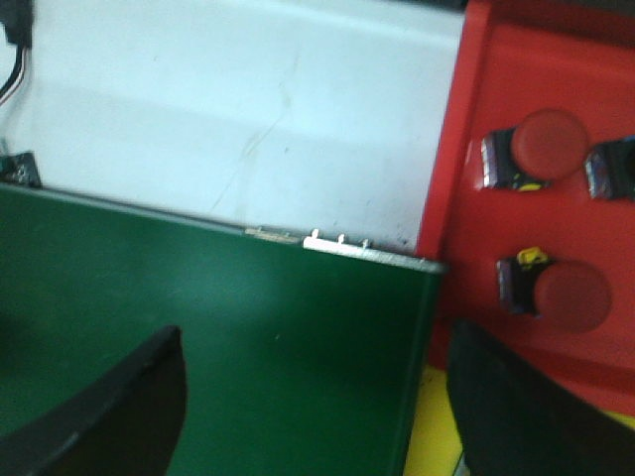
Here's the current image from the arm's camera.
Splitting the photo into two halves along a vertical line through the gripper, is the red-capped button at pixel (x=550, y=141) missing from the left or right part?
Left.
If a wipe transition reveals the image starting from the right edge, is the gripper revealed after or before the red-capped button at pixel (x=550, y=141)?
After.
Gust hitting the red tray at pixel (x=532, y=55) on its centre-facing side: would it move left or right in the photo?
Right.
